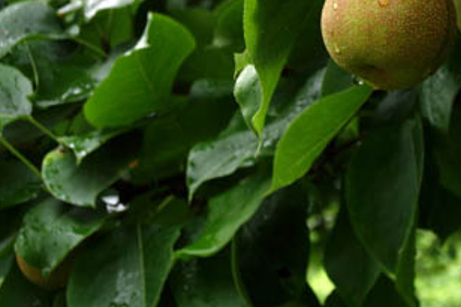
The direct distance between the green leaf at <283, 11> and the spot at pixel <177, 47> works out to 7 inches.
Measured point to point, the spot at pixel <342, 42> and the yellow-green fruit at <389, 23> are 1 inch apart.
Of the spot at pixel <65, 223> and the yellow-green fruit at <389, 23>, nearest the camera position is the yellow-green fruit at <389, 23>.
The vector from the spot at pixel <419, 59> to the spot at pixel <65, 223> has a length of 11 inches.
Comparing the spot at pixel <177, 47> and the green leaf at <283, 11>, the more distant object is the spot at pixel <177, 47>.
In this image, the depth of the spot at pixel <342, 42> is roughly 24 inches.
